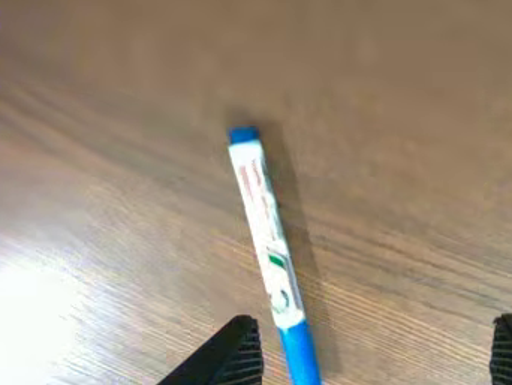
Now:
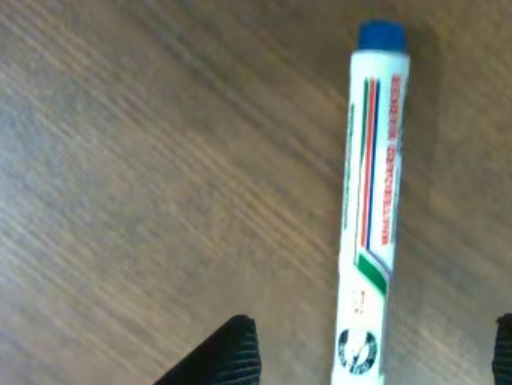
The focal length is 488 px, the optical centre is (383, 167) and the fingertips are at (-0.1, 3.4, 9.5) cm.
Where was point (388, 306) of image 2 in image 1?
[291, 273]
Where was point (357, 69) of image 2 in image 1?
[232, 157]
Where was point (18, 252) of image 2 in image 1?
[108, 297]
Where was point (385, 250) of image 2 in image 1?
[275, 244]
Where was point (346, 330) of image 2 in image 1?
[270, 292]
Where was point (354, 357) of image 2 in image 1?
[278, 305]
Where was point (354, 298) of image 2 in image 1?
[270, 274]
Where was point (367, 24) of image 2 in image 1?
[231, 132]
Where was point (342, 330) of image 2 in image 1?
[269, 293]
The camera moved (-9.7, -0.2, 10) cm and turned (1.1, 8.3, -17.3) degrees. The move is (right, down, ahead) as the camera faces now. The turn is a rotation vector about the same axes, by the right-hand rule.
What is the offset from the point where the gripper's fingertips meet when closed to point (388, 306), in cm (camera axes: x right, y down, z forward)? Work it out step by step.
Same point in image 1: (291, 273)
Lens distortion: small
Corrected for the turn = (291, 273) rotated by (-1.1, -8.3, 17.3) degrees = (185, 243)
Shift in x = 185 − 388 = -203 px
Pixels from centre = 185 − 383 = -198 px
Depth = (focal length × move right − pixels from centre × move ahead) ÷ shift = (488 × (-9.7) − (-198) × 10) ÷ (-203) = (-4733.6 − (-1980)) ÷ (-203) = -2753.6 ÷ (-203) = 13.6 cm
Right of the camera = (x − centre x) × depth ÷ focal length = (388 − 383) × 13.6 ÷ 488 = 0.1 cm
Down from the camera = (y − centre y) × depth ÷ focal length = (306 − 167) × 13.6 ÷ 488 = 3.9 cm
Offset = (right, down, depth) − fingertips = (0.1, 3.9, 13.6) − (-0.1, 3.4, 9.5) = (0.2, 0.5, 4.1) cm
Between the fingers? no
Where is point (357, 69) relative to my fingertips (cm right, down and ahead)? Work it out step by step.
Same point in image 1: (232, 157)
Lens distortion: small
Corrected for the turn = (232, 157) rotated by (-1.1, -8.3, 17.3) degrees = (161, 108)
Shift in x = 161 − 357 = -196 px
Pixels from centre = 161 − 383 = -222 px
Depth = (focal length × move right − pixels from centre × move ahead) ÷ shift = (488 × (-9.7) − (-222) × 10) ÷ (-196) = (-4733.6 − (-2220)) ÷ (-196) = -2513.6 ÷ (-196) = 12.8 cm
Right of the camera = (x − centre x) × depth ÷ focal length = (357 − 383) × 12.8 ÷ 488 = -0.7 cm
Down from the camera = (y − centre y) × depth ÷ focal length = (69 − 167) × 12.8 ÷ 488 = -2.6 cm
Offset = (right, down, depth) − fingertips = (-0.7, -2.6, 12.8) − (-0.1, 3.4, 9.5) = (-0.6, -6.0, 3.3) cm
Between the fingers? no
